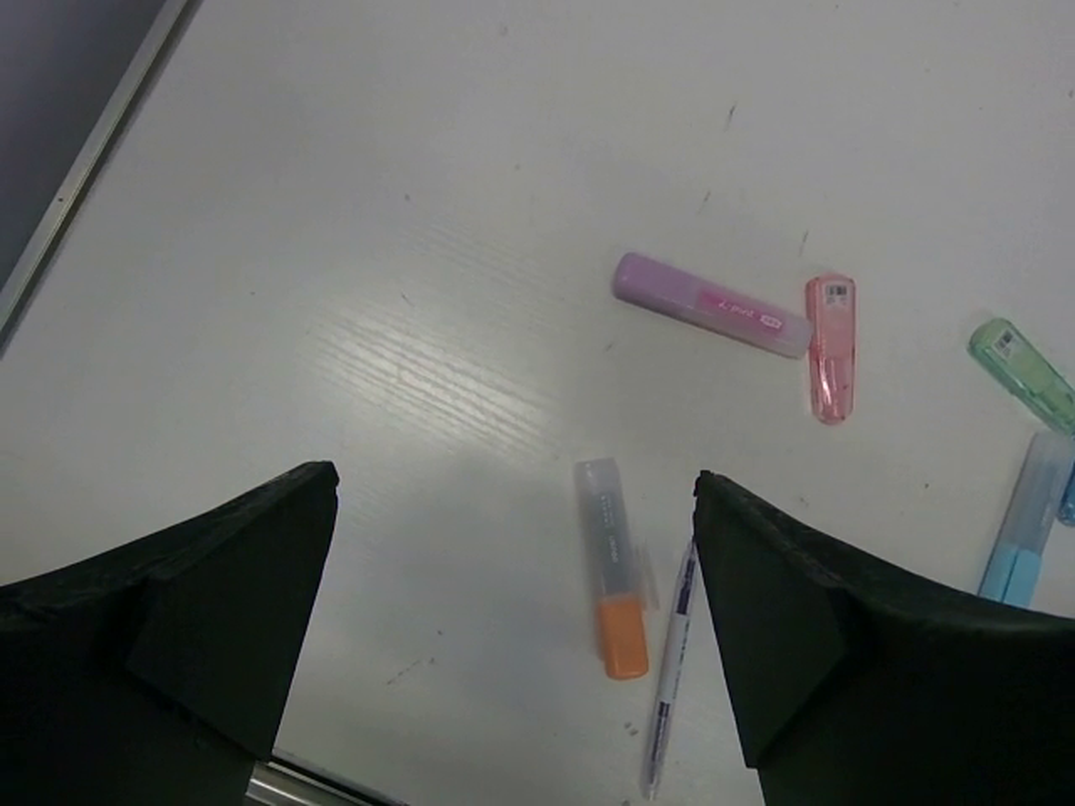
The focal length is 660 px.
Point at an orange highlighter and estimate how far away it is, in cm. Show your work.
Position in the image: (622, 628)
Edge pixels: (596, 461), (630, 677)
Apparent size = √((630 - 596)² + (677 - 461)²) = 219 px
Physical size ≈ 11.5 cm
Distance from the camera = focal length × physical size / apparent size = 660 × 11.5 / 219 = 34.7 cm
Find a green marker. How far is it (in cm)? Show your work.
Position in the image: (998, 345)
Edge pixels: (1014, 393), (1046, 361)
Apparent size = √((1046 - 1014)² + (393 - 361)²) = 45 px
Physical size ≈ 2.6 cm
Distance from the camera = focal length × physical size / apparent size = 660 × 2.6 / 45 = 38.1 cm
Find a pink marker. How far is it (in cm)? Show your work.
Position in the image: (647, 284)
Edge pixels: (615, 272), (808, 340)
Apparent size = √((808 - 615)² + (340 - 272)²) = 205 px
Physical size ≈ 11.8 cm
Distance from the camera = focal length × physical size / apparent size = 660 × 11.8 / 205 = 38.0 cm
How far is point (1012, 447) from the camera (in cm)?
39.3
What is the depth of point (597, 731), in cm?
35.8
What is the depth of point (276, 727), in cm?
11.9
